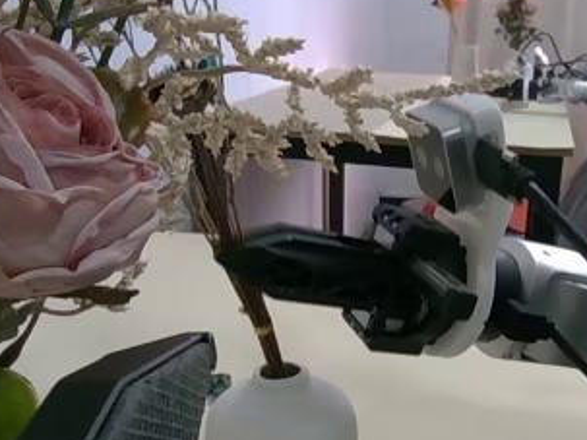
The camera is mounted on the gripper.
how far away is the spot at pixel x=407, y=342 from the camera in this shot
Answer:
0.338 metres
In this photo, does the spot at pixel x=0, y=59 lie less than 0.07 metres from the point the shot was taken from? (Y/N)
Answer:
N
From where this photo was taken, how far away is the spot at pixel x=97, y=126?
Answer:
0.152 metres
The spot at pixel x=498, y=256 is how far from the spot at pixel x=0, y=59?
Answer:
0.246 metres
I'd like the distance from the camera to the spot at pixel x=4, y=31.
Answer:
0.155 metres
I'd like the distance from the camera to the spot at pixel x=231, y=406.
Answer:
0.357 metres
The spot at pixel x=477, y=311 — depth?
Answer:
0.331 metres
